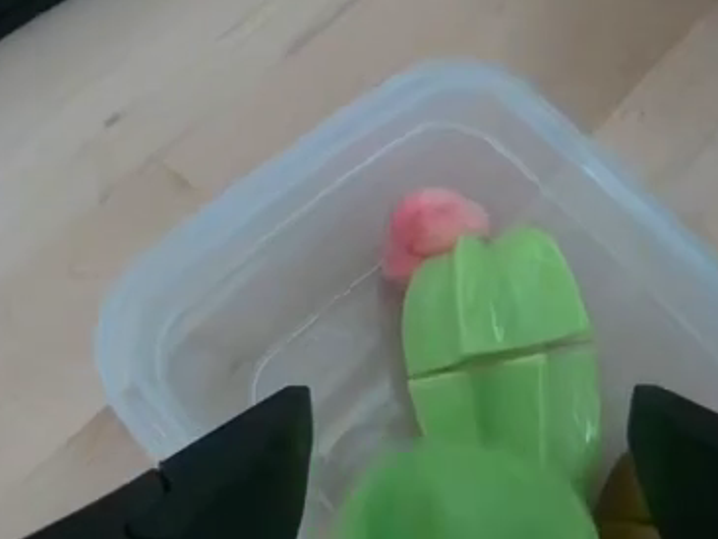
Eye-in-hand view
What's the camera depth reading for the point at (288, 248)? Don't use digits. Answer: Nineteen centimetres
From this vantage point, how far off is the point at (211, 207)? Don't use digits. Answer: Twenty centimetres
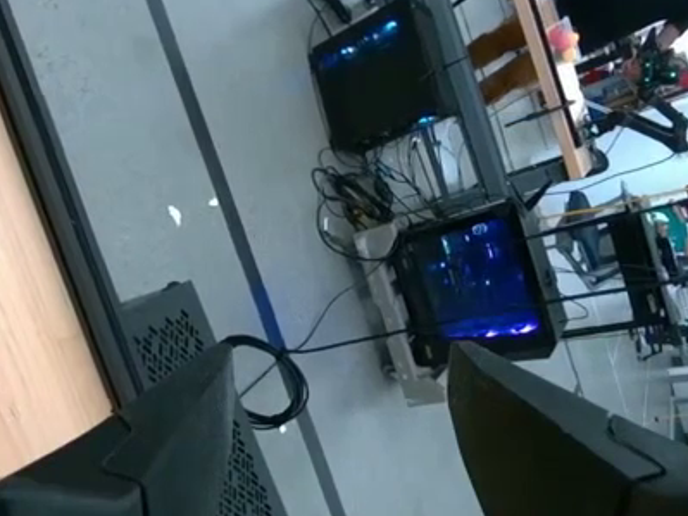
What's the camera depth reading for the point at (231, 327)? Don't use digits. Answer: One hundred fifty-nine centimetres
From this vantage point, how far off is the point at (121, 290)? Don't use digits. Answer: One hundred thirty centimetres
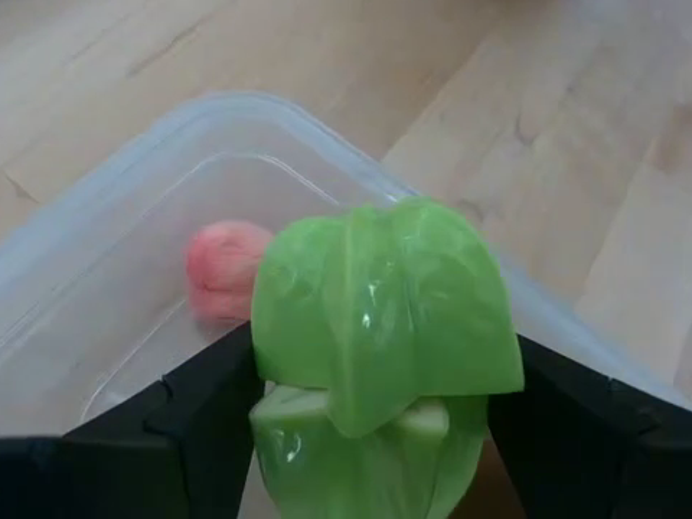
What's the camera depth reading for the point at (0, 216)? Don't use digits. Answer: Fourteen centimetres
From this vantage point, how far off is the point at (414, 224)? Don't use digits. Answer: Nine centimetres
